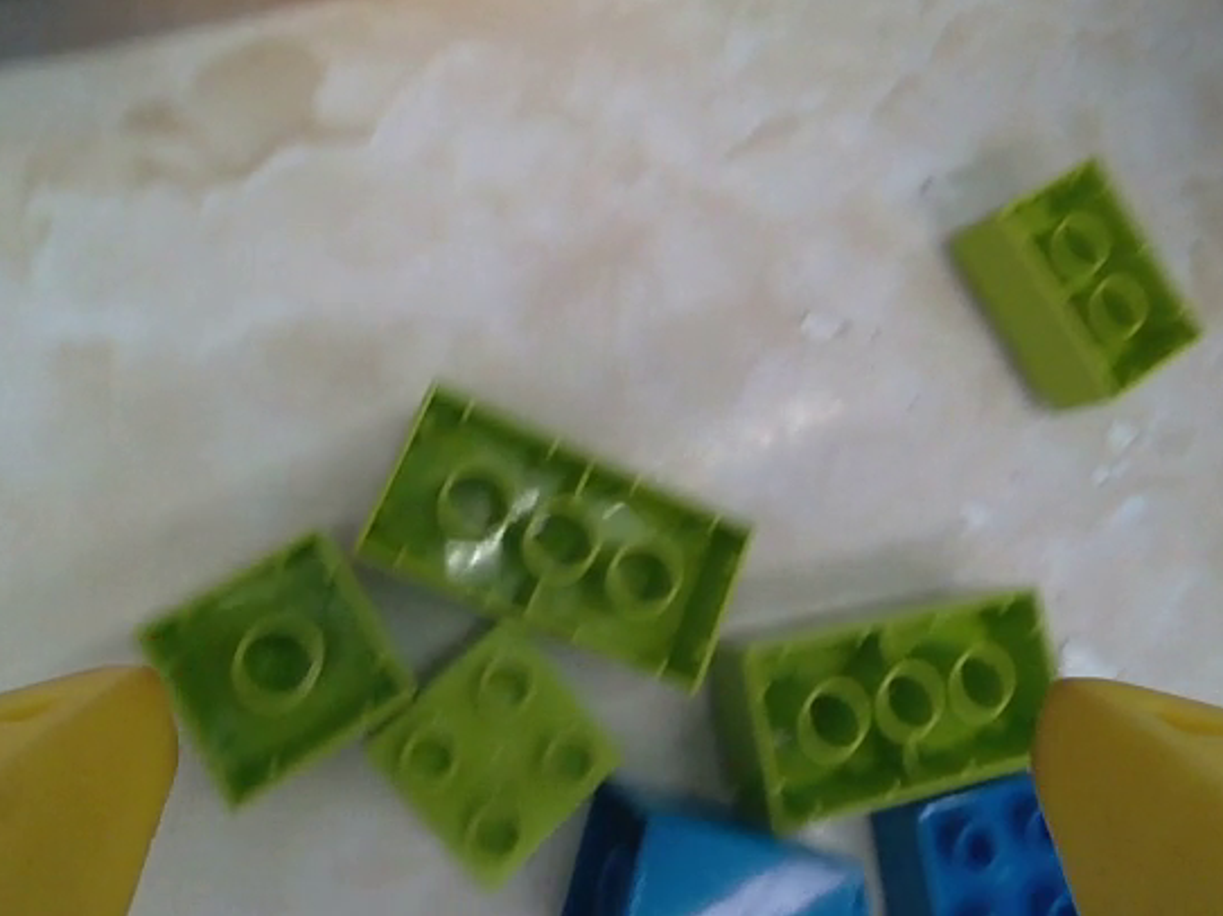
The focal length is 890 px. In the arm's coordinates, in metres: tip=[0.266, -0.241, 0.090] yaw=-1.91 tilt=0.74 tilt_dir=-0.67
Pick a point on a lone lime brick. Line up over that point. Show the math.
Lone lime brick: pixel (1075, 283)
Where the gripper would land: (504, 680)
Error right in the picture ≈ 0.125 m
Error up in the picture ≈ 0.083 m
Picture right, in the arm's axes = (cos(yaw), sin(yaw)) = (cos(-1.91), sin(-1.91)) = (-0.333, -0.943)
Picture up, in the arm's axes = (-sin(yaw), cos(yaw)) = (0.943, -0.333)
Move = error right · picture right + error up · picture up = 0.125 · (-0.333, -0.943) + 0.083 · (0.943, -0.333) = (0.037, -0.146) m
Target = tip + move = (0.266, -0.241) + (0.037, -0.146) = (0.303, -0.387) m
Length of the move = √(0.037² + (-0.146)²) = 0.151 m
Already lined up (within 0.02 m)? 0.151 ≥ 0.02, so no
